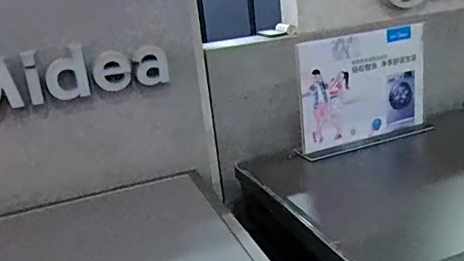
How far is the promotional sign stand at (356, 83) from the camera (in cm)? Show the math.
Edge pixels: (300, 126), (433, 126)
Real span ≈ 26.1 cm
Span in the image = 433 - 300 = 133 px
Focal length ≈ 470 px
Distance from the camera = focal length * real span / span in the image = 470 * 26.1 / 133 = 92.2 cm
